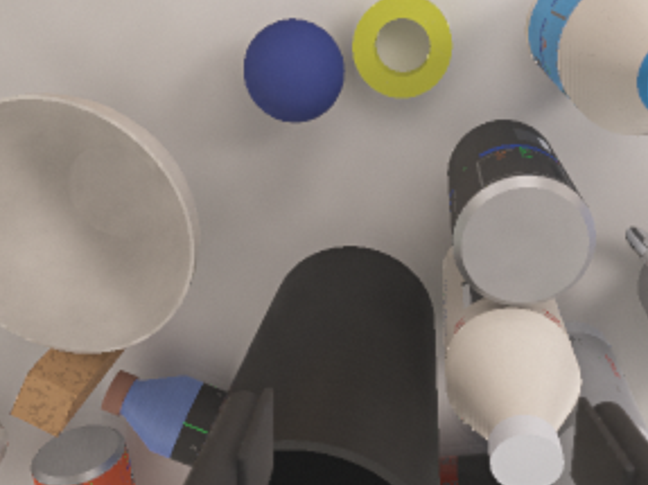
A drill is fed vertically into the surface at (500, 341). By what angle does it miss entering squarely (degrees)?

63 degrees.

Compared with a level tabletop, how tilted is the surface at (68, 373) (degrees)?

90 degrees.

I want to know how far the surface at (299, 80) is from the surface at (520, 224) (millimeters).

140 mm.

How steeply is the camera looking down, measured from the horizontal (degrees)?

66 degrees.

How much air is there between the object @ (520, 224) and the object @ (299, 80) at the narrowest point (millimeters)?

76 mm.

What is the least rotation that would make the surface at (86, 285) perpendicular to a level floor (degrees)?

36 degrees.

